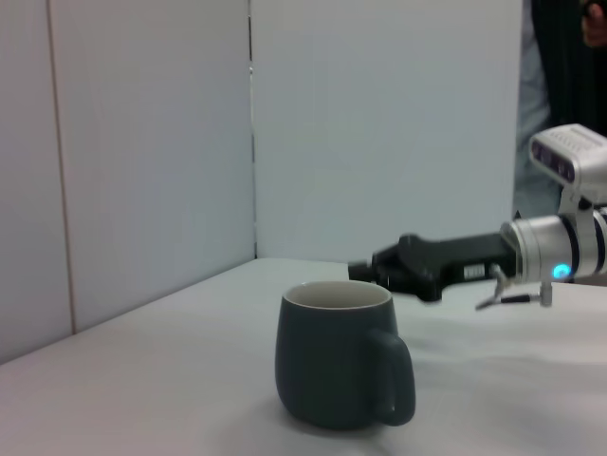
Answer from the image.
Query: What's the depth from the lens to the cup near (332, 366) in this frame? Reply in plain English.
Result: Estimated at 15.4 inches.
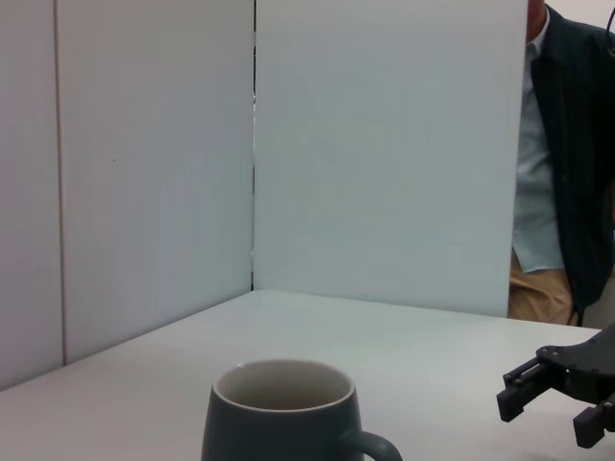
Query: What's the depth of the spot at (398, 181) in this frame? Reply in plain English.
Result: Estimated at 34.8 inches.
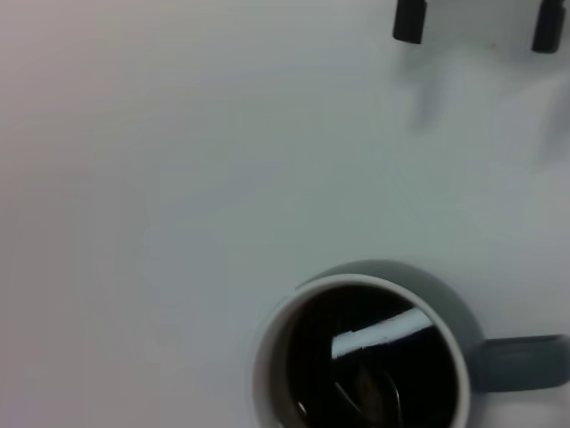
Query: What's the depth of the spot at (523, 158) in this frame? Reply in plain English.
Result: Estimated at 10.3 inches.
